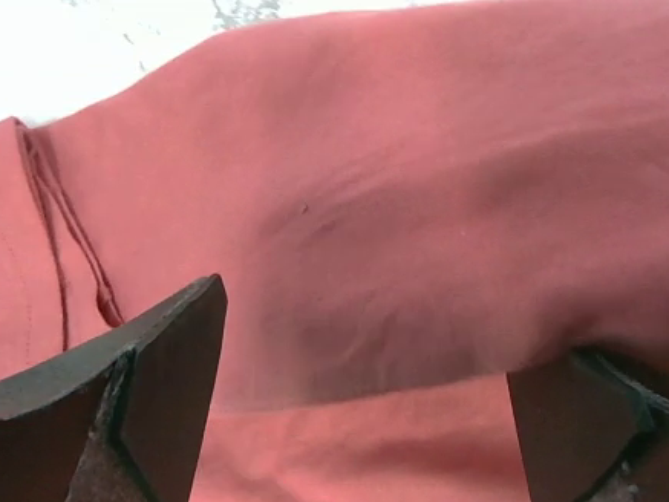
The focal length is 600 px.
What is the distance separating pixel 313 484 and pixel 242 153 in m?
0.127

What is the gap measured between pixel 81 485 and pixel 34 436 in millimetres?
14

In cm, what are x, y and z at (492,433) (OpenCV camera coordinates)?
(5.8, 6.7, 22.2)

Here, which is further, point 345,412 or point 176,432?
point 345,412

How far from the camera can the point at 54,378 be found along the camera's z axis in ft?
0.284

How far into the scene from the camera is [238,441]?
0.780 feet

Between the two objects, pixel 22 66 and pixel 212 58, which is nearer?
pixel 212 58

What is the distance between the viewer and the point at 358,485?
0.231m

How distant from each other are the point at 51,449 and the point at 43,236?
0.607 ft

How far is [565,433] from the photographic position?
0.101m

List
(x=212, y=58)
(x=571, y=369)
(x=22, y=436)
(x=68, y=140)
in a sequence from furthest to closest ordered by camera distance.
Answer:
1. (x=68, y=140)
2. (x=212, y=58)
3. (x=571, y=369)
4. (x=22, y=436)

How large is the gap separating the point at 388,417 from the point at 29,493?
0.571 ft

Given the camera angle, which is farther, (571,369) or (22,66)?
(22,66)

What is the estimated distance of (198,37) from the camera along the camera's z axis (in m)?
0.239

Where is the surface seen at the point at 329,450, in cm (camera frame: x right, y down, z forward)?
(-0.2, 7.6, 23.3)

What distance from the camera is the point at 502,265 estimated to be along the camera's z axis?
13.0 centimetres

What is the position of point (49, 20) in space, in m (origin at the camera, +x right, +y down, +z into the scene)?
(-0.118, -0.096, 0.248)

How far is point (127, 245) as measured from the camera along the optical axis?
23.6 centimetres

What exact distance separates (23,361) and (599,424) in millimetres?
227

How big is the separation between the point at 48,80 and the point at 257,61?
10.0 cm

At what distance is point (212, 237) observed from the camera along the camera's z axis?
217mm

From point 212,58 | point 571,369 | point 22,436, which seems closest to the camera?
point 22,436

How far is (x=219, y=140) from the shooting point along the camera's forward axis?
217 millimetres
